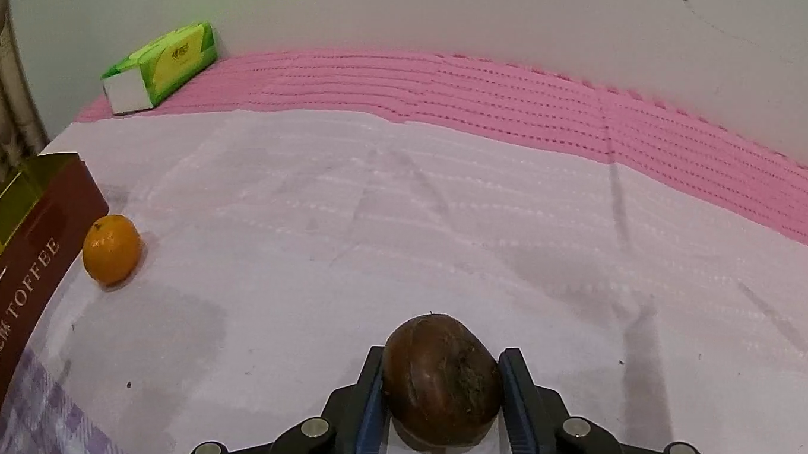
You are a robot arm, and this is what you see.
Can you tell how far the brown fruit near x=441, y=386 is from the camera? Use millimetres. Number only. 94
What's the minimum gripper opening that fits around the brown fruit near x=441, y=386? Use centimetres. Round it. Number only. 3
